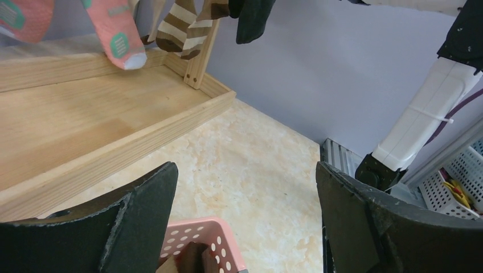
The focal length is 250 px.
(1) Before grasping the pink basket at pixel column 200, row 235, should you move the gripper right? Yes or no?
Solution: no
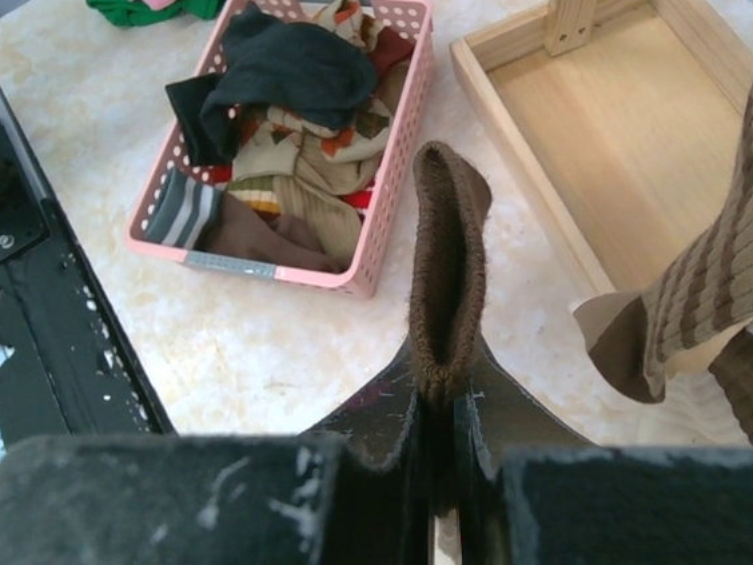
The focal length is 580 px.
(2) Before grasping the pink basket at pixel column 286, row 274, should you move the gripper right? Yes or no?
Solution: no
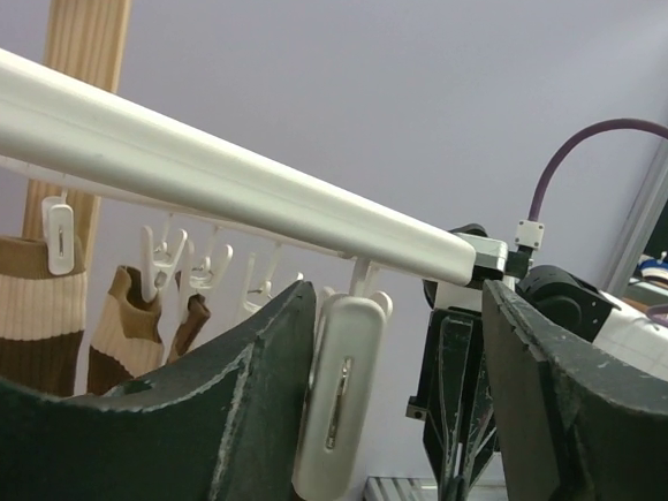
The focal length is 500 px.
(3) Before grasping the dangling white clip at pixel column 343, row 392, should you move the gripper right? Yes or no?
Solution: no
